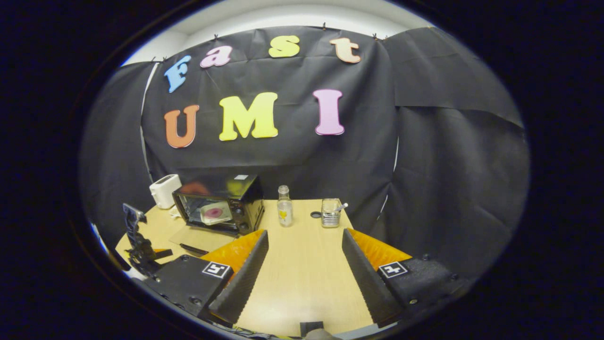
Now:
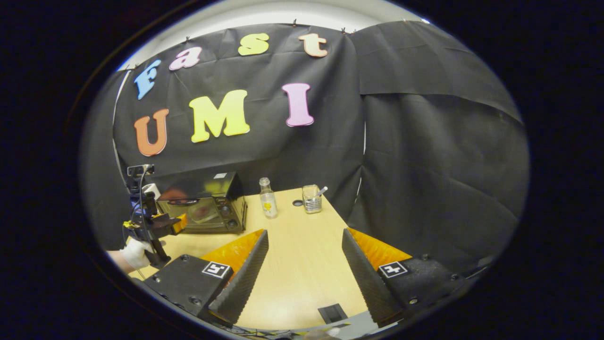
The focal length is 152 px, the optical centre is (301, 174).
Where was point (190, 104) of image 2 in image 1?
[221, 102]
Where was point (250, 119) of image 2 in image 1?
[279, 123]
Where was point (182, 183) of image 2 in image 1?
[204, 179]
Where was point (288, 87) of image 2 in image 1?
[319, 93]
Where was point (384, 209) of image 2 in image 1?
[404, 231]
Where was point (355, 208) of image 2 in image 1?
[376, 225]
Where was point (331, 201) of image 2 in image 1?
[351, 217]
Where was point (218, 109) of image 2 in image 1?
[248, 110]
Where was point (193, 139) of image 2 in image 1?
[221, 137]
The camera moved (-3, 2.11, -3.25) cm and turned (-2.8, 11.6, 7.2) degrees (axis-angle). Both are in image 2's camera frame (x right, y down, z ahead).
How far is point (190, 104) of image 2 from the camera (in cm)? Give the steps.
In image 1: (221, 102)
Lens distortion: too large to triangulate
Depth ≈ 60.5 cm
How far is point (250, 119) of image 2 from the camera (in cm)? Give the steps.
In image 1: (279, 123)
Lens distortion: too large to triangulate
Depth ≈ 76.0 cm
